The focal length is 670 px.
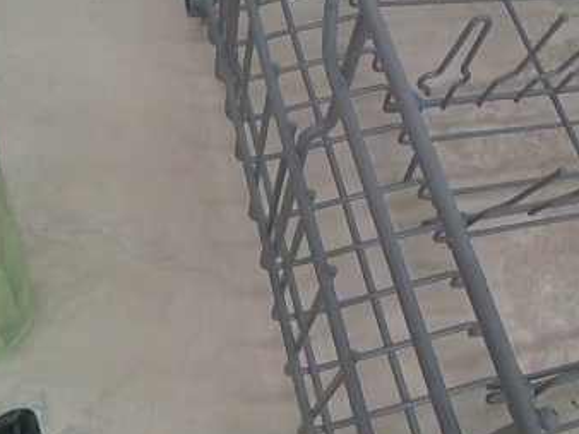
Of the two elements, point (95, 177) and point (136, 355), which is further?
point (95, 177)

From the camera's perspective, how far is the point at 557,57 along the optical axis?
515 millimetres

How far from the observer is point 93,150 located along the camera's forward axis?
423mm

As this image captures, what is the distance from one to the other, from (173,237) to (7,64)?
0.545 ft

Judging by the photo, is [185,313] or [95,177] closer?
[185,313]

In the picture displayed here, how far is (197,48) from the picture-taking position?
18.65 inches

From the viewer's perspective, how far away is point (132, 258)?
0.391 metres

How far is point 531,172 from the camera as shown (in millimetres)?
453

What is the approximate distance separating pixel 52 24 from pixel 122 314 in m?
0.219

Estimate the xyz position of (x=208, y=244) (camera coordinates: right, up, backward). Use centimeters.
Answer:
(-4.7, -1.6, -40.0)

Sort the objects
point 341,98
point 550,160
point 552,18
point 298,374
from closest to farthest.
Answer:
point 341,98 → point 298,374 → point 550,160 → point 552,18

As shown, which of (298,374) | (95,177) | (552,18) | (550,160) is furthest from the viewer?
(552,18)

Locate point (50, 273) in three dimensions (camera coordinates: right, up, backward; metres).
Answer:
(-0.130, -0.031, -0.380)

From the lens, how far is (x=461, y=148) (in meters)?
0.456

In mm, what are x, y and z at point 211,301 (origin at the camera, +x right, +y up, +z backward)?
(-43, -47, -383)

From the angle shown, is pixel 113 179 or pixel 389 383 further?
pixel 113 179

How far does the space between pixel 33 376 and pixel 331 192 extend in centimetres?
19.5

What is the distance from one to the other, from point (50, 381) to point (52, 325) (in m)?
0.030

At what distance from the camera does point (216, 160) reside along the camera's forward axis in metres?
0.430

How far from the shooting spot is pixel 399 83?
162mm

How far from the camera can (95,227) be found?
397 mm

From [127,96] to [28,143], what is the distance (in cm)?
6.8

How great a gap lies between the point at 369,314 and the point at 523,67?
9.28 inches
